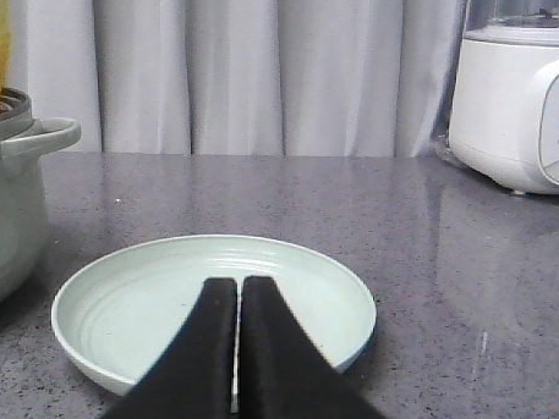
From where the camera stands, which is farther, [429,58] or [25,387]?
[429,58]

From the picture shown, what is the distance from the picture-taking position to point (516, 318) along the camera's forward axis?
437mm

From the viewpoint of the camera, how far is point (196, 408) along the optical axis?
74 millimetres

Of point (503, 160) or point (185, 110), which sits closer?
point (503, 160)

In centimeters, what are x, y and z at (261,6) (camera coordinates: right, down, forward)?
(-2.3, -26.1, 76.6)

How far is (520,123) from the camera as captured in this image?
0.649 meters

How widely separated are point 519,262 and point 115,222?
361 mm

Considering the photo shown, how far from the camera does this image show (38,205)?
0.418m

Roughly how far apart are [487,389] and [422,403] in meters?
0.042

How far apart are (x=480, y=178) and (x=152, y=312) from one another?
1.622 feet

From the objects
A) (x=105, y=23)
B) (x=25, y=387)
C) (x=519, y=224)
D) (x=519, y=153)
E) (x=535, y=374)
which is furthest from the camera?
(x=105, y=23)

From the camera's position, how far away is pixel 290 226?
22.99 inches

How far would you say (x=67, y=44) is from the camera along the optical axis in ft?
2.530

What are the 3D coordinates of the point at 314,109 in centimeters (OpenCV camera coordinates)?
(4.9, -13.9, 83.8)

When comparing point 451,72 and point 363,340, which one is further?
point 451,72

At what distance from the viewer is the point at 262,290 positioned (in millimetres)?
110

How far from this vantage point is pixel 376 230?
58.6cm

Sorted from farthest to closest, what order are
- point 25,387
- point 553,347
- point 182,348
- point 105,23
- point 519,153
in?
point 105,23
point 519,153
point 553,347
point 25,387
point 182,348

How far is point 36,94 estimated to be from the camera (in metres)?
0.795

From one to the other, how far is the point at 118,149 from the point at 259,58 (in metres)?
0.238

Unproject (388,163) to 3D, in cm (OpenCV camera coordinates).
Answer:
(14.5, -6.2, 82.0)

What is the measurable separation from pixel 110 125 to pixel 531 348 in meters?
0.618

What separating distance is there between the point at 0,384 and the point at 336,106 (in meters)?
0.598
